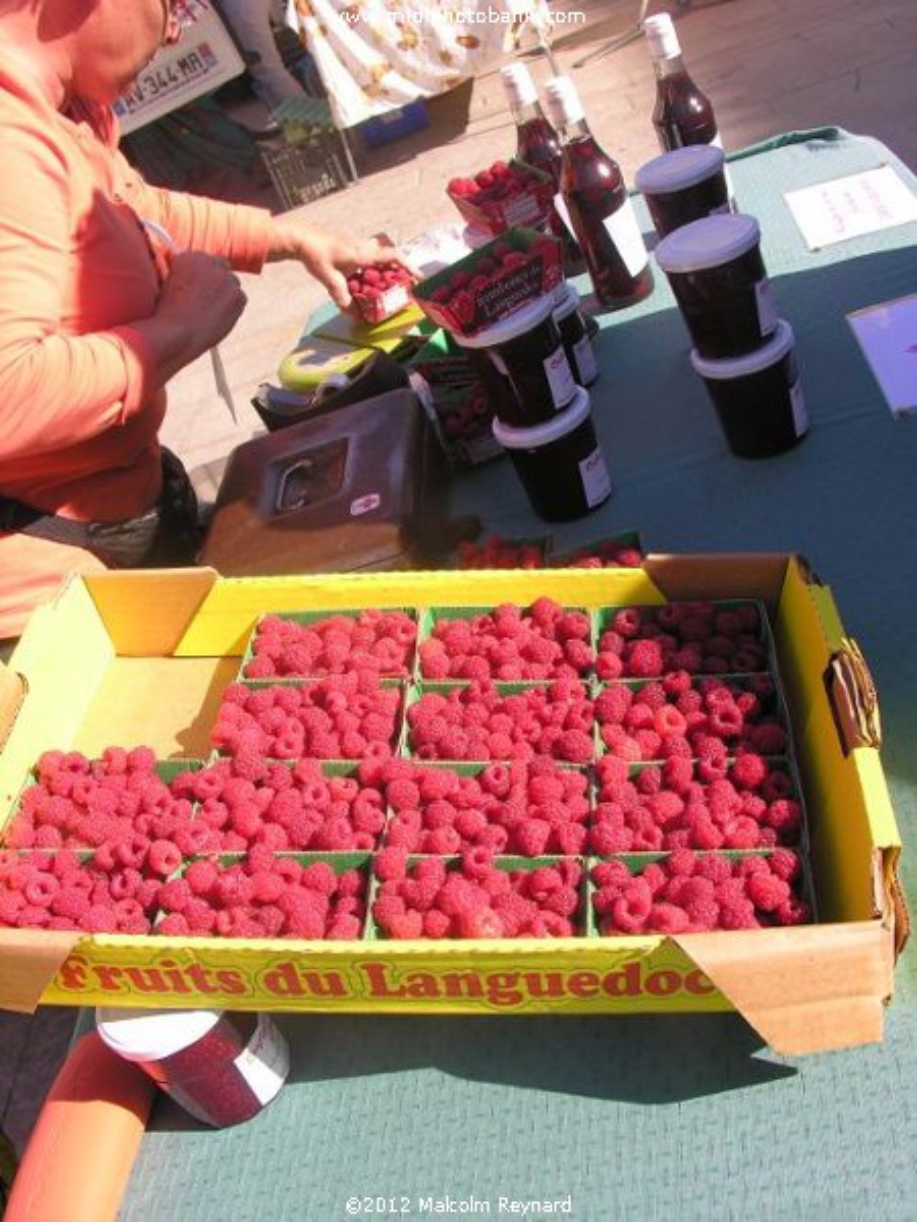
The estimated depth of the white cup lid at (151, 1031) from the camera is 3.7 feet.
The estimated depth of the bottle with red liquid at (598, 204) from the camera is 5.6 feet.
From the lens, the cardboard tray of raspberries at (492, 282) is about 4.6 feet away.
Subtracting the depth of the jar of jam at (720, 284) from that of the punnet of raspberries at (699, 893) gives -0.9 feet.
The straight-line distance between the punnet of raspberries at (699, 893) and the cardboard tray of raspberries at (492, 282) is 1.8 feet.
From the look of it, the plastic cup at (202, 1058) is 3.7 feet from the camera.
